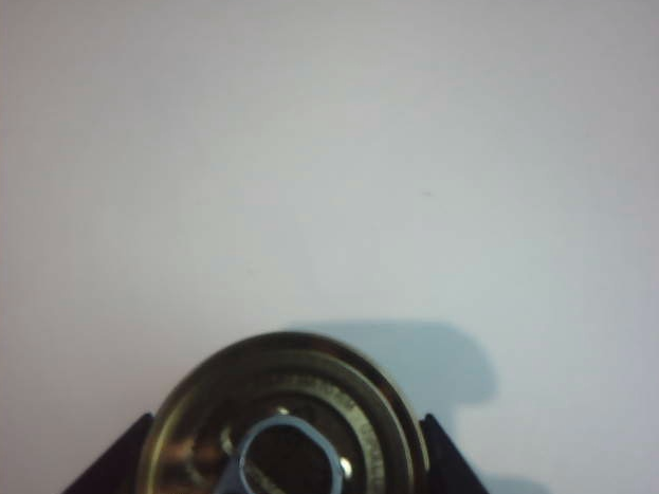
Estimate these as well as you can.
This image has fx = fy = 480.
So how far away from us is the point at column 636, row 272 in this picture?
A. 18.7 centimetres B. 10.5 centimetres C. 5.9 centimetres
A.
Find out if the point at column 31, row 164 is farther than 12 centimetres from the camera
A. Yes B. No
A.
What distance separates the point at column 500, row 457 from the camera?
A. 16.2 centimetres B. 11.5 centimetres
A.
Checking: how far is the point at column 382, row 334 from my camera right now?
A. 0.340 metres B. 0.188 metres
B.
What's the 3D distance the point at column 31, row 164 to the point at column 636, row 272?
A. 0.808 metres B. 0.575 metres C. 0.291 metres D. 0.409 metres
C.
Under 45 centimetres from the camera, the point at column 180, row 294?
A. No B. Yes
B.
